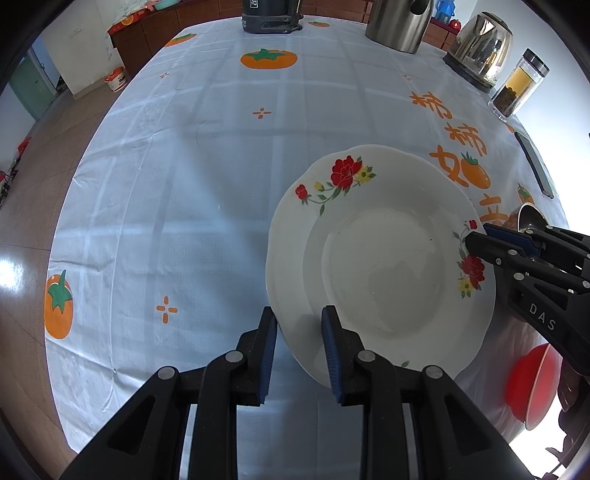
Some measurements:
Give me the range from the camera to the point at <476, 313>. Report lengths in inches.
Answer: Close to 5.1 in.
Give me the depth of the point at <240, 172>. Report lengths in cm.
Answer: Maybe 19.1 cm.
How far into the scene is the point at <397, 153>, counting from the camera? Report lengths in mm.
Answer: Approximately 149 mm.
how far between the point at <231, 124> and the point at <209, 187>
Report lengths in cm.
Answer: Somewhere around 8.3 cm.
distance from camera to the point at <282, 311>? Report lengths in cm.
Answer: 11.6 cm, roughly.
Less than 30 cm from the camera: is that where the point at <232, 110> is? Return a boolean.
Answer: true
